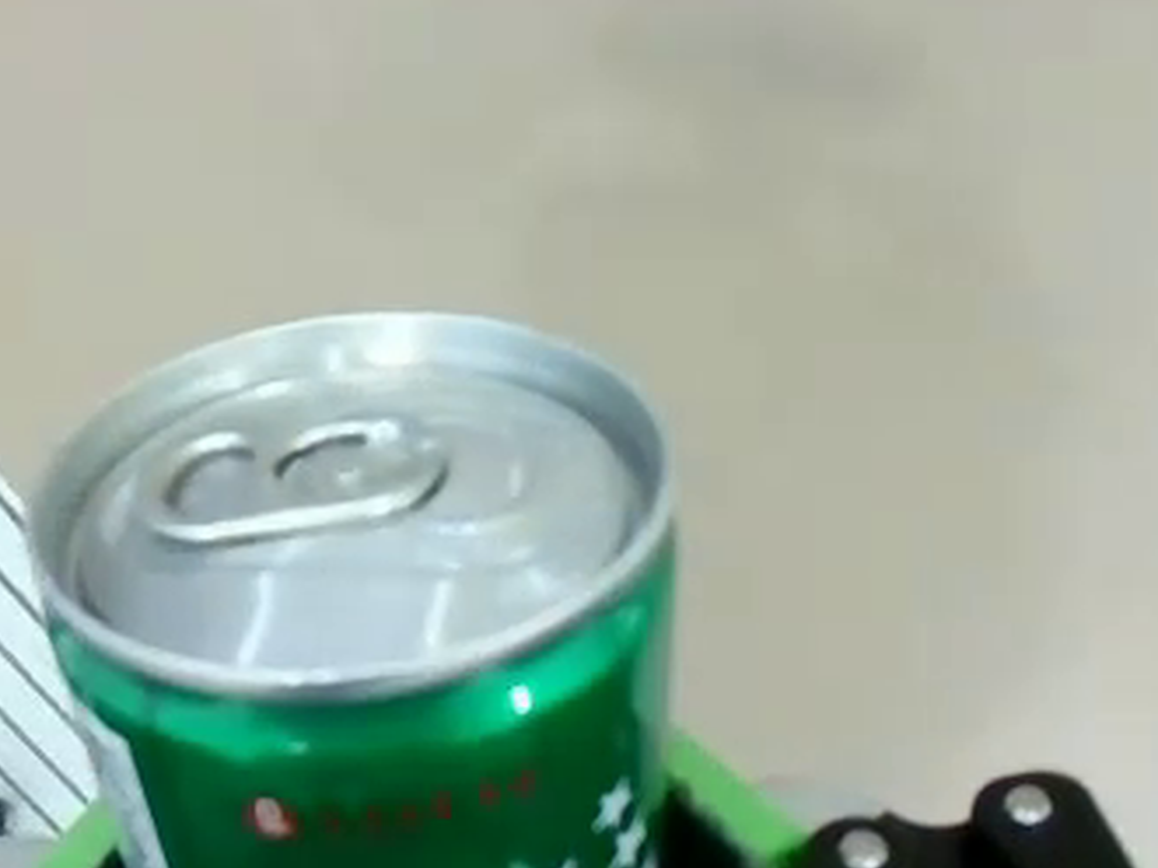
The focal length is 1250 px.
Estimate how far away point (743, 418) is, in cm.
35.8
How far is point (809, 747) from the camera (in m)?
0.388
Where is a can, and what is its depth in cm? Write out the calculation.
Pixel: (358, 551)
Endpoints: (82, 724), (662, 724)
Size in the image = 662 - 82 = 580 px
Physical size ≈ 4.8 cm
Depth = focal length * physical size / size in the image = 1250 * 4.8 / 580 = 10.3 cm
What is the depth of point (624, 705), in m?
0.096
